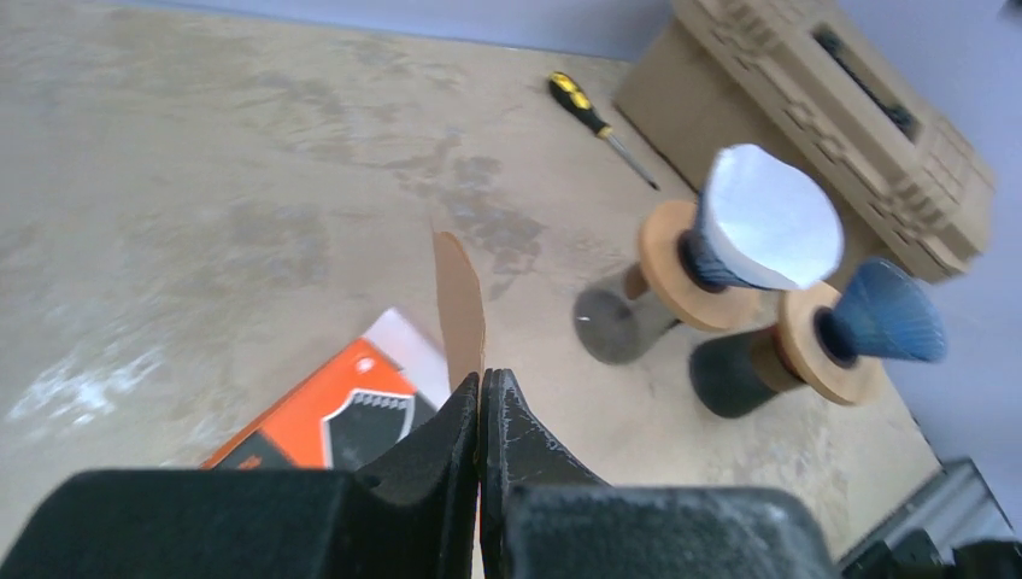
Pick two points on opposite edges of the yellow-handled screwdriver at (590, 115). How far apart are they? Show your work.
Physical span ≈ 19.0 cm
Edges: (550, 75), (654, 179)
Span in the image = √((654 - 550)² + (179 - 75)²) = 147 px
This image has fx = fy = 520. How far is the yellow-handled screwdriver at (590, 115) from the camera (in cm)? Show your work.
Depth = focal length × physical span / span in the image = 520 × 19.0 / 147 = 67.2 cm
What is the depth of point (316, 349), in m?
0.400
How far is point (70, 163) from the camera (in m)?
0.380
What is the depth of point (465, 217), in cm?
52.1
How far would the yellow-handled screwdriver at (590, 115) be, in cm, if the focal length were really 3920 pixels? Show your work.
Depth = focal length × physical span / span in the image = 3920 × 19.0 / 147 = 506.7 cm
